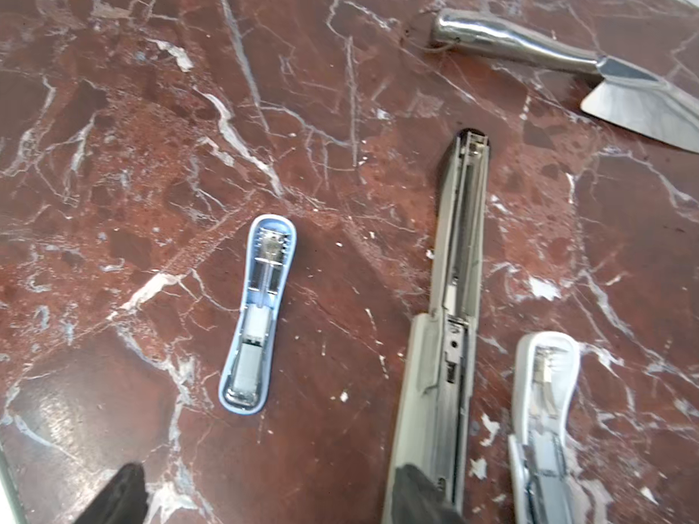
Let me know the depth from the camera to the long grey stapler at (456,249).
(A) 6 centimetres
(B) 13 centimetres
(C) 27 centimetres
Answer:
(C)
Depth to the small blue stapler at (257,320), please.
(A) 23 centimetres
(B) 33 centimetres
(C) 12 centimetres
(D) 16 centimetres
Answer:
(A)
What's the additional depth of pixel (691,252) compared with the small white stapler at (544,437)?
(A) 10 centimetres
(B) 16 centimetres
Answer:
(A)
